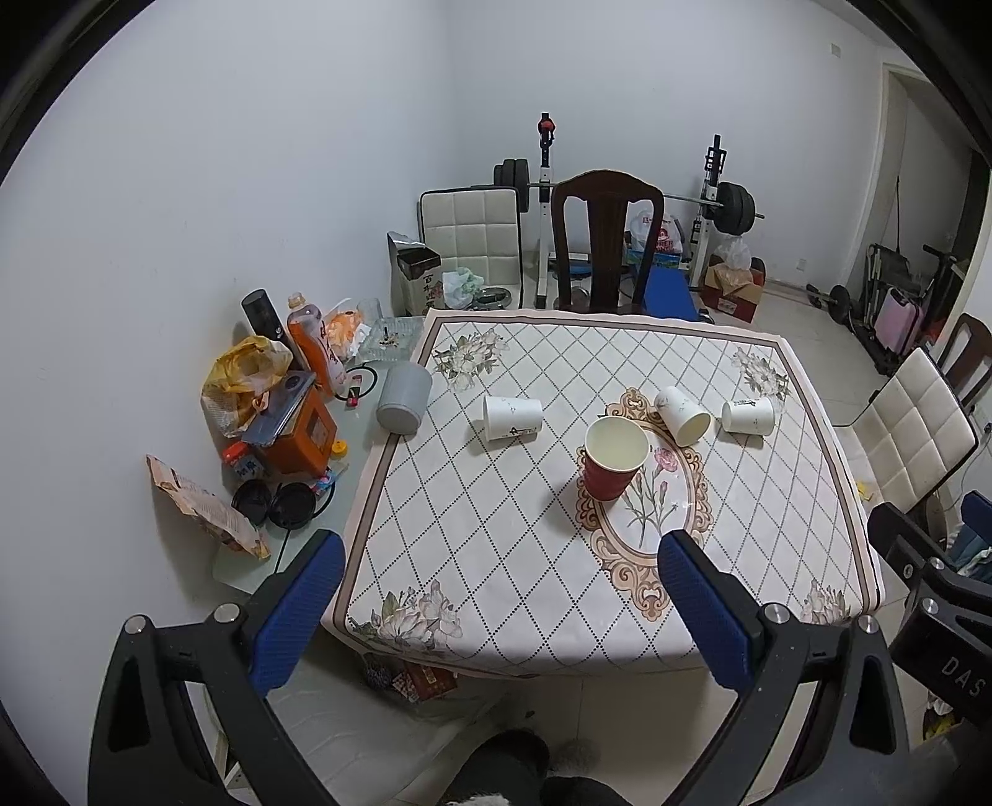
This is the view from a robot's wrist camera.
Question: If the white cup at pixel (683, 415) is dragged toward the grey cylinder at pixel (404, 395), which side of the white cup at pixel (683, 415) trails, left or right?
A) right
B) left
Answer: A) right

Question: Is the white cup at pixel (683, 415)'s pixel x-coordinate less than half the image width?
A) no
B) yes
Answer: A) no

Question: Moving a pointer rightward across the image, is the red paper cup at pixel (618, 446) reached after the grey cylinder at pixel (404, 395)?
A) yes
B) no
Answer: A) yes

